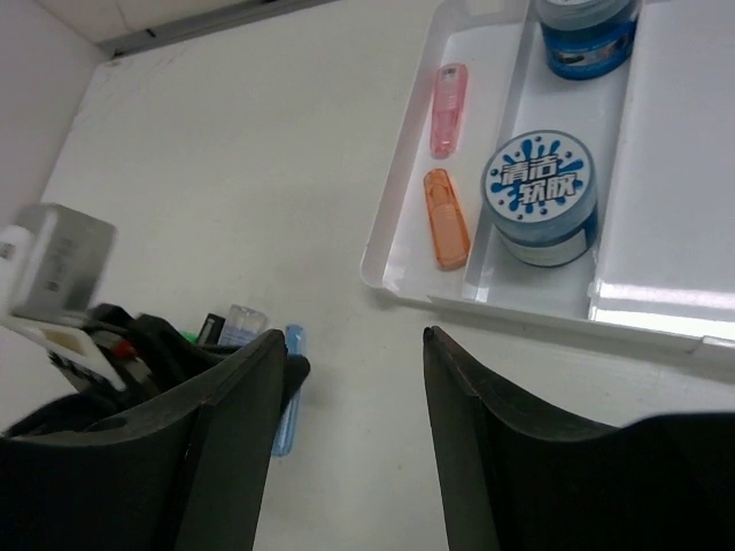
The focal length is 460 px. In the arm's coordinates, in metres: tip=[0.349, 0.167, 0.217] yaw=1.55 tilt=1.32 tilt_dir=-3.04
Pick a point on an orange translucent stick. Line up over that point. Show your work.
Orange translucent stick: pixel (450, 234)
Spot straight below the gripper: (491, 408)
Error right in the picture ≈ -0.012 m
Error up in the picture ≈ 0.127 m
Picture right, in the arm's axes = (cos(yaw), sin(yaw)) = (cos(1.55), sin(1.55)) = (0.021, 1.000)
Picture up, in the arm's axes = (-sin(yaw), cos(yaw)) = (-1.000, 0.021)
Move = error right × picture right + error up × picture up = -0.012 × (0.021, 1.000) + 0.127 × (-1.000, 0.021) = (-0.127, -0.009) m
Target = tip + move = (0.349, 0.167) + (-0.127, -0.009) = (0.222, 0.158) m
Length of the move = √((-0.127)² + (-0.009)²) = 0.127 m
Lined up before moving (within 0.02 m)? 0.127 ≥ 0.02, so no
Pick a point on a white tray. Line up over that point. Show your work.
White tray: pixel (655, 287)
Spot straight below the gripper: (491, 408)
Error right in the picture ≈ 0.110 m
Error up in the picture ≈ 0.063 m
Picture right, in the arm's axes = (cos(yaw), sin(yaw)) = (cos(1.55), sin(1.55)) = (0.021, 1.000)
Picture up, in the arm's axes = (-sin(yaw), cos(yaw)) = (-1.000, 0.021)
Move = error right × picture right + error up × picture up = 0.110 × (0.021, 1.000) + 0.063 × (-1.000, 0.021) = (-0.061, 0.111) m
Target = tip + move = (0.349, 0.167) + (-0.061, 0.111) = (0.288, 0.278) m
Length of the move = √((-0.061)² + 0.111²) = 0.127 m
Lined up before moving (within 0.02 m)? 0.127 ≥ 0.02, so no
